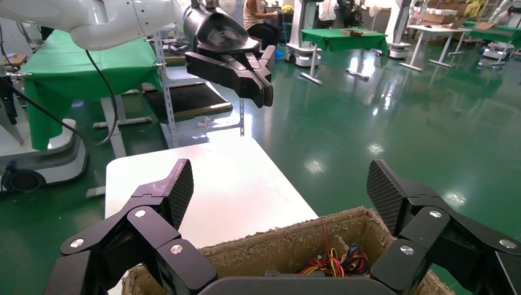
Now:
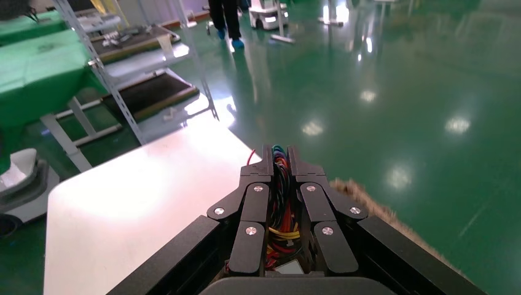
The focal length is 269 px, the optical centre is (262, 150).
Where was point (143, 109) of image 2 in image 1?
[181, 111]
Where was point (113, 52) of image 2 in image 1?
[172, 57]
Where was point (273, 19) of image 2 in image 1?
[307, 58]
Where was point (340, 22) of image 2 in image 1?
[366, 76]
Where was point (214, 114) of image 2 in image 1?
[242, 132]
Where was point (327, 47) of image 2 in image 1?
[349, 95]
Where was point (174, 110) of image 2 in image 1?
[208, 120]
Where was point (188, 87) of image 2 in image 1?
[224, 102]
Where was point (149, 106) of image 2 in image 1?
[187, 110]
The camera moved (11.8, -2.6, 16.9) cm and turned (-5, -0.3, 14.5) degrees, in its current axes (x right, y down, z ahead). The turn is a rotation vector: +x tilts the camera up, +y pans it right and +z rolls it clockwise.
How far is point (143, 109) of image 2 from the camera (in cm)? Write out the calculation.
Same point in image 1: (181, 111)
Lens distortion: small
With the camera's turn undone = (181, 111) rotated by (5, 0.3, -14.5) degrees = (171, 109)
Parallax in x = 171 - 143 = 28 px
Pixels from centre = 171 - 262 = -91 px
Depth = (focal length · move right - pixels from centre · move ahead) / parallax = (269 · 11.8 - (-91) · 16.9) / 28 = (3174.2 - (-1537.9)) / 28 = 4712.1 / 28 = 168.3 cm
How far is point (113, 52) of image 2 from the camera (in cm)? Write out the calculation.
Same point in image 1: (172, 57)
Lens distortion: small
With the camera's turn undone = (172, 57) rotated by (5, 0.3, -14.5) degrees = (147, 57)
Parallax in x = 147 - 113 = 34 px
Pixels from centre = 147 - 262 = -115 px
Depth = (focal length · move right - pixels from centre · move ahead) / parallax = (269 · 11.8 - (-115) · 16.9) / 34 = (3174.2 - (-1943.5)) / 34 = 5117.7 / 34 = 150.5 cm
